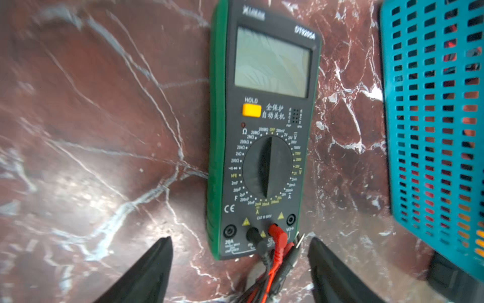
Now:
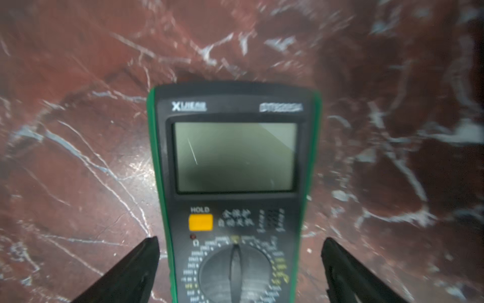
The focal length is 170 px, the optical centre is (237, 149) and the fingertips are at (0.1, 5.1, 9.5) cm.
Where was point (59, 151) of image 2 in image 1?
[100, 43]
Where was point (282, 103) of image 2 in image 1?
[306, 30]
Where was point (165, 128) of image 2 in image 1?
[235, 26]
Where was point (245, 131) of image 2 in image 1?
[282, 47]
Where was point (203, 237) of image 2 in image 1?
[250, 126]
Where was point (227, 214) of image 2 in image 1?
[269, 108]
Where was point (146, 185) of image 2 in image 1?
[185, 96]
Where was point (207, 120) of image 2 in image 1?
[260, 30]
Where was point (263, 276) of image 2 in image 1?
[287, 167]
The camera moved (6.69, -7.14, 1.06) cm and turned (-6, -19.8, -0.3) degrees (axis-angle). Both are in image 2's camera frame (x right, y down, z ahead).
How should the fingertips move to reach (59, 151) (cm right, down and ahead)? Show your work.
In image 1: (100, 43)
Lens distortion: small
Without the rotation = (100, 43) rotated by (6, 19.8, 0.3) degrees = (173, 39)
Shift in x = 173 - 59 = 114 px
Pixels from centre = 173 - 237 = -64 px
Depth = (focal length * move right - pixels from centre * move ahead) / shift = (170 * 6.69 - (-64) * 1.06) / 114 = (1137.3 - (-67.84)) / 114 = 1205.14 / 114 = 10.6 cm
Right of the camera = (x - centre x) * depth / focal length = (59 - 237) * 10.6 / 170 = -11.1 cm
Down from the camera = (y - centre y) * depth / focal length = (151 - 149) * 10.6 / 170 = 0.1 cm
Offset = (right, down, depth) - fingertips = (-11.1, 0.1, 10.6) - (0.1, 5.1, 9.5) = (-11.2, -5.0, 1.1) cm
Would closing now pinch that exact spot? no
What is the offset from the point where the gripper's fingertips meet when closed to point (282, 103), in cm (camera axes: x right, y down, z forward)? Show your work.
In image 1: (306, 30)
Lens distortion: small, but non-square pixels can throw off triangulation
Depth by eye ≈ 8.1 cm
Right of the camera ≈ 2.1 cm
Down from the camera ≈ -2.0 cm
Offset = (right, down, depth) - fingertips = (2.1, -2.0, 8.1) - (0.1, 5.1, 9.5) = (2.0, -7.1, -1.4) cm
Would closing now pinch that exact spot? no
